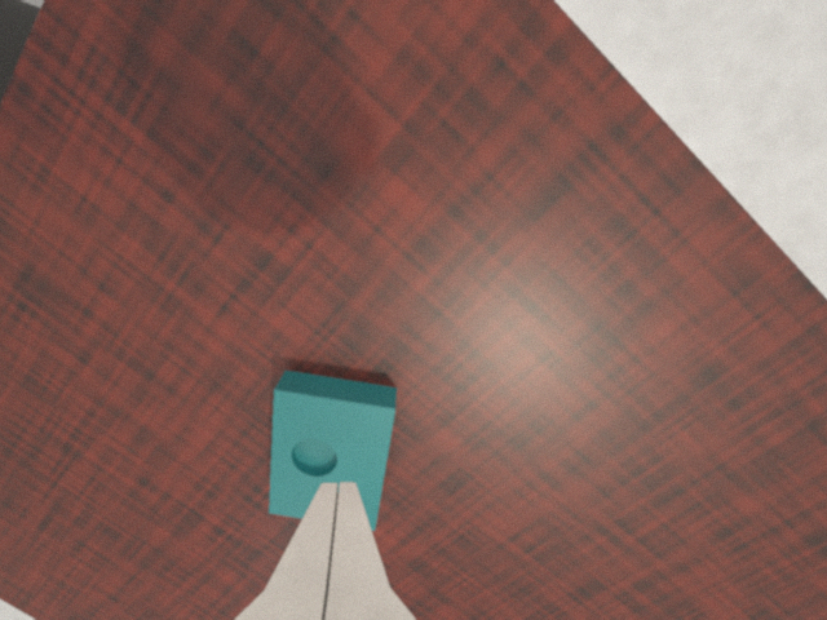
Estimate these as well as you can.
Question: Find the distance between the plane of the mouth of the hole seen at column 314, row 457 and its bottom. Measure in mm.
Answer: 6

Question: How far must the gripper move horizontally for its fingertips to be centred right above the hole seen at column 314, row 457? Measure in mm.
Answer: 74

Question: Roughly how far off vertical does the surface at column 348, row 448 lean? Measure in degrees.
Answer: 90

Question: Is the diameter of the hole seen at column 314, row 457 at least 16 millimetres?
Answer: yes

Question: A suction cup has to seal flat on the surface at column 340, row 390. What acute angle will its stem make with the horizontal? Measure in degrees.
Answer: 0

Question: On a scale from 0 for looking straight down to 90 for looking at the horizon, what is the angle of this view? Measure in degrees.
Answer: 21

